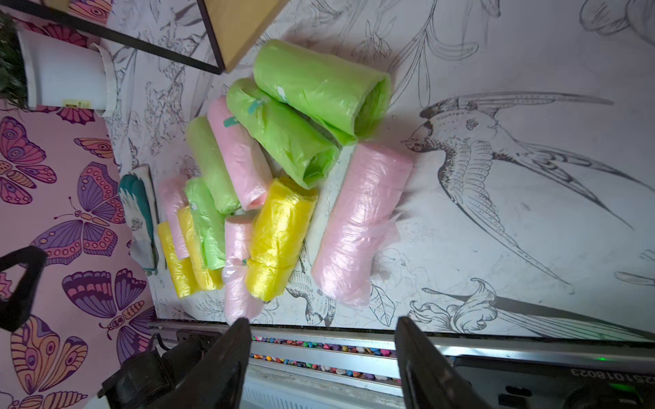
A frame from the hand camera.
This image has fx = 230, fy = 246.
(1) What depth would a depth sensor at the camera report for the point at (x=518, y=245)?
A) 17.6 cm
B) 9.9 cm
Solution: A
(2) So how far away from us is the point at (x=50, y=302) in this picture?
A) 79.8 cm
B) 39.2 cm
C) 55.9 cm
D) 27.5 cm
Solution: C
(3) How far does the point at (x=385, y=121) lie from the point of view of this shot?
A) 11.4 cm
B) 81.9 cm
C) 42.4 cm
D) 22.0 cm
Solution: D
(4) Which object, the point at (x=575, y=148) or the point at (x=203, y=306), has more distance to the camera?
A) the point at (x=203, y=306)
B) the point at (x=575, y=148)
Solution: A
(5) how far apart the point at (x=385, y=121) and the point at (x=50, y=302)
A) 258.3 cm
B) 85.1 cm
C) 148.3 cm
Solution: B
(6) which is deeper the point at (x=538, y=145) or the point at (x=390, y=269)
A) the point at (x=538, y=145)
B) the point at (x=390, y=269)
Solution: B
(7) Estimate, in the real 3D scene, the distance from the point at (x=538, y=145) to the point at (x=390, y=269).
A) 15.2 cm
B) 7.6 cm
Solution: A
